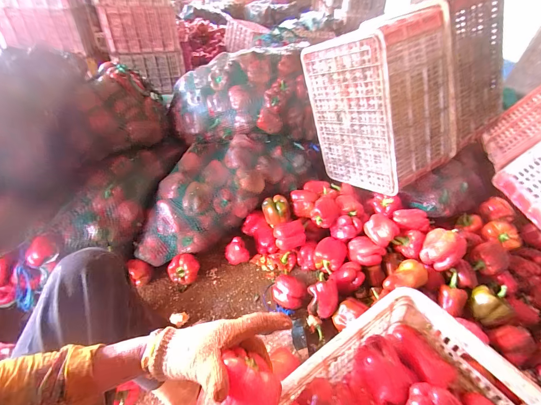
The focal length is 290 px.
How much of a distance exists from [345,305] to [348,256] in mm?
169

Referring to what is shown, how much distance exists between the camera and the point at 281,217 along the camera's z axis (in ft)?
3.38

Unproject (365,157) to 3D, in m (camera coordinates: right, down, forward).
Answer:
(0.330, -0.154, 1.009)

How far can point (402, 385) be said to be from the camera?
1.594ft

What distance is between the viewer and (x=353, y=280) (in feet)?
2.87

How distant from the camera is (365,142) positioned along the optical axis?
0.98 metres

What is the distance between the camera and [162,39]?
194.5cm

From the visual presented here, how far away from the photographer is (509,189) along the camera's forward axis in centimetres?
95.7

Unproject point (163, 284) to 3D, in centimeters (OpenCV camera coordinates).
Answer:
(-34.9, 26.9, 95.1)

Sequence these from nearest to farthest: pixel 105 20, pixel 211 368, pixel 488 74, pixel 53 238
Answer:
pixel 211 368 → pixel 53 238 → pixel 488 74 → pixel 105 20

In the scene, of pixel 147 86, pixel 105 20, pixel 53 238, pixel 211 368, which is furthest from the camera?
pixel 147 86

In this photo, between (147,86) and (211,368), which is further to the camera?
(147,86)

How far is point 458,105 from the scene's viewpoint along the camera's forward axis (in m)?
0.97

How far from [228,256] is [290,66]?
2.465 feet

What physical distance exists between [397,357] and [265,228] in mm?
631

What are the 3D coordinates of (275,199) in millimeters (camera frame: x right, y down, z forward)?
(17, -10, 1053)

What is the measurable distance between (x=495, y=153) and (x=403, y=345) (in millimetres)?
966

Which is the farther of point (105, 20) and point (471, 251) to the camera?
point (105, 20)

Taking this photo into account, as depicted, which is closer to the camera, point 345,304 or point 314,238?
point 345,304

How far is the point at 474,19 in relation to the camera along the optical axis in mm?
933

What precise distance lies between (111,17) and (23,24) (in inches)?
20.46

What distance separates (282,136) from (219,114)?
26.4 centimetres

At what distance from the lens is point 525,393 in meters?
0.42
